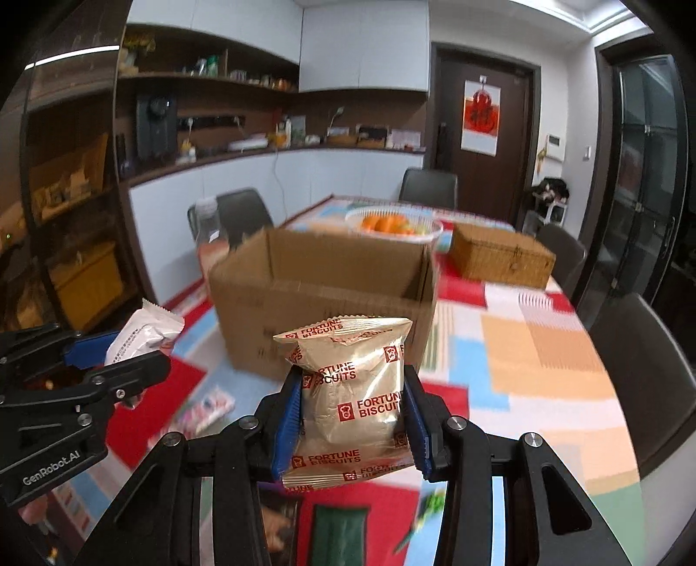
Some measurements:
Given 6 cm, is the surface at <298, 352> nearer the camera than that? Answer yes or no.

No.

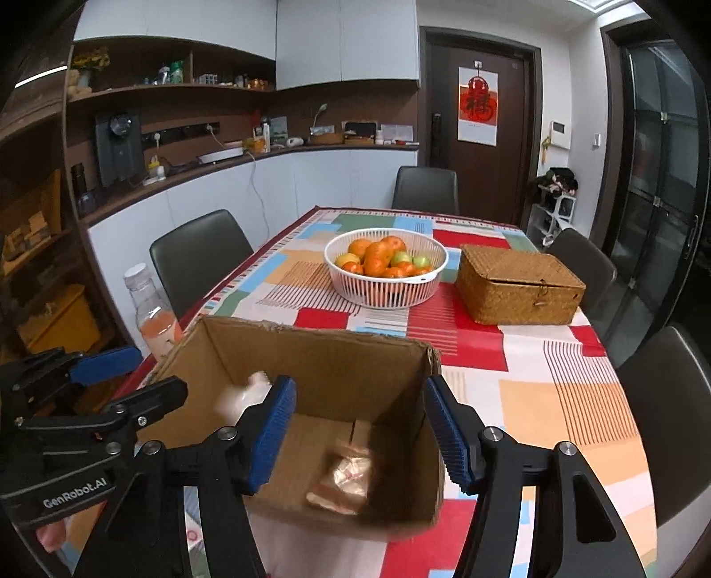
Given 200 cm, is the surface at <188, 116> nearer the camera than that? Answer yes or no.

Yes.

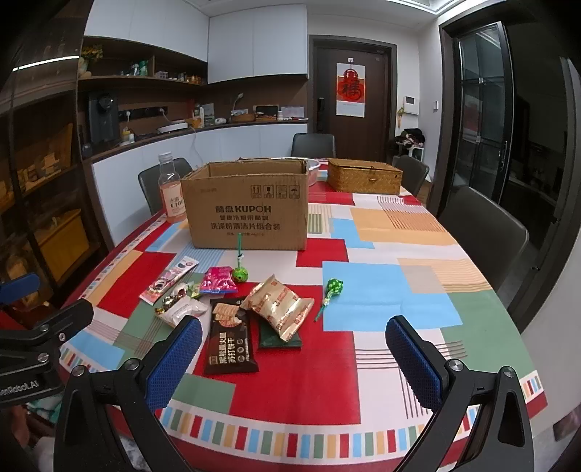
Given 30 cm, is the surface at <364, 433> nearer the camera than that? Answer yes or no.

Yes.

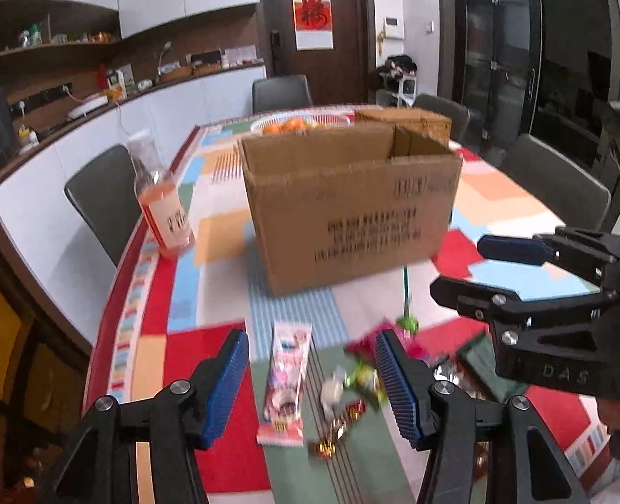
Given 50 cm, is the surface at <232, 275> nearer the camera than that? Answer yes or no.

Yes.

